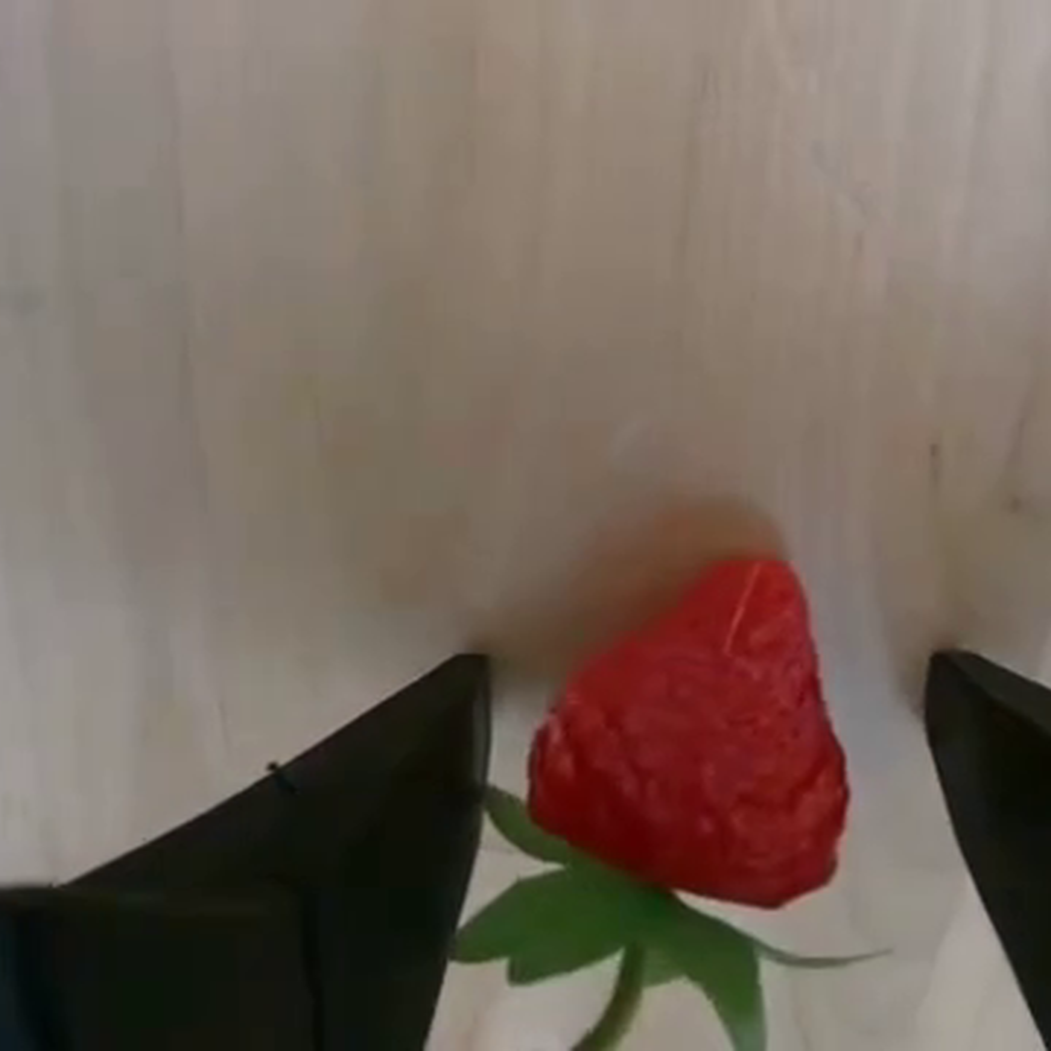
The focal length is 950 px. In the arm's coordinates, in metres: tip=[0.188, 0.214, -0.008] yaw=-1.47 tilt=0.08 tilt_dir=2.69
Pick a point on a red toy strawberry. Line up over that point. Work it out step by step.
Red toy strawberry: at (687, 769)
Where the gripper would land: (707, 692)
Error right in the image ≈ -0.003 m
Error up in the image ≈ 0.001 m
Image right, in the arm's axes = (cos(yaw), sin(yaw)) = (cos(-1.47), sin(-1.47)) = (0.101, -0.995)
Image up, in the arm's axes = (-sin(yaw), cos(yaw)) = (0.995, 0.101)
Move = error right × image right + error up × image up = -0.003 × (0.101, -0.995) + 0.001 × (0.995, 0.101) = (0.001, 0.003) m
Target = tip + move = (0.188, 0.214) + (0.001, 0.003) = (0.189, 0.217) m
Length of the move = √(0.001² + 0.003²) = 0.003 m
Already lined up (within 0.02 m)? 0.003 < 0.02, so yes
